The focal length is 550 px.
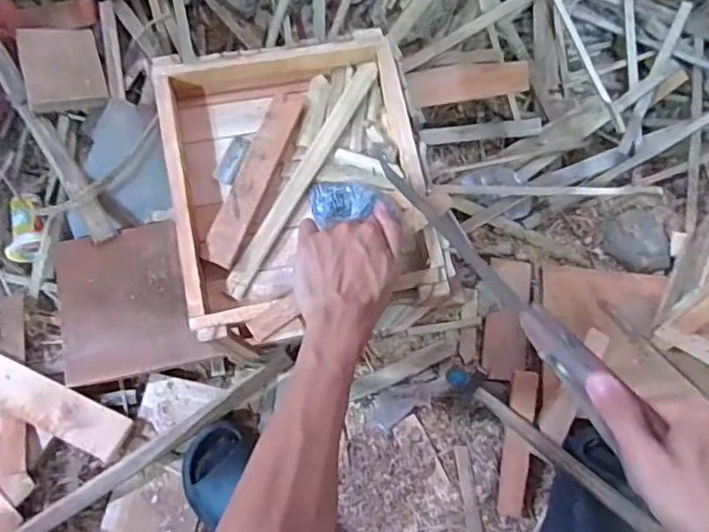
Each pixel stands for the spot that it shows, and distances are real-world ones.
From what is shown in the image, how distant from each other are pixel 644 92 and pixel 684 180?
14.7cm

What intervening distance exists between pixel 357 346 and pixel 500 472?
0.412 m

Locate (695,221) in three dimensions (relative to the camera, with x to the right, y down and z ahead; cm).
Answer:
(49.9, -6.4, 80.6)

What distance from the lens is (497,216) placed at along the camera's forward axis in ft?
2.676

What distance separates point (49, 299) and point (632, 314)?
0.826m

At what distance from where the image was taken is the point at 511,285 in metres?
0.775

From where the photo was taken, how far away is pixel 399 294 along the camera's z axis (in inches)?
19.85

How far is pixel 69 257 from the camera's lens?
2.404ft

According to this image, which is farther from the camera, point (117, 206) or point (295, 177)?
point (117, 206)

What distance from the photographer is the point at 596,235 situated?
2.636 feet

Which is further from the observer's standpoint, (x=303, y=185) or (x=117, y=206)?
(x=117, y=206)

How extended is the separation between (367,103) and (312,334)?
0.866ft

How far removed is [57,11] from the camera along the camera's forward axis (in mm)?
814

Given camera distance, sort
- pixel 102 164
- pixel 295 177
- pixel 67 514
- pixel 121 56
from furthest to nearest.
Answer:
pixel 121 56 → pixel 102 164 → pixel 67 514 → pixel 295 177

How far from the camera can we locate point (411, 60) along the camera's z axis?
87.0 cm

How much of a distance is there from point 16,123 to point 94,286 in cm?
32.0

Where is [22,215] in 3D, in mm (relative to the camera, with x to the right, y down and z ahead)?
(-481, -73, 791)

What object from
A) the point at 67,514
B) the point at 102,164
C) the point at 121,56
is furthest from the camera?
the point at 121,56

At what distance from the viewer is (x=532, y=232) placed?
0.809 m

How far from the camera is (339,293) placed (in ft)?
1.434

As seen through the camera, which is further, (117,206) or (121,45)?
(121,45)

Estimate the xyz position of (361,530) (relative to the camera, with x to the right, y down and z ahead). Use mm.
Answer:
(8, 345, 715)

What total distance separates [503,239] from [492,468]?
318 millimetres
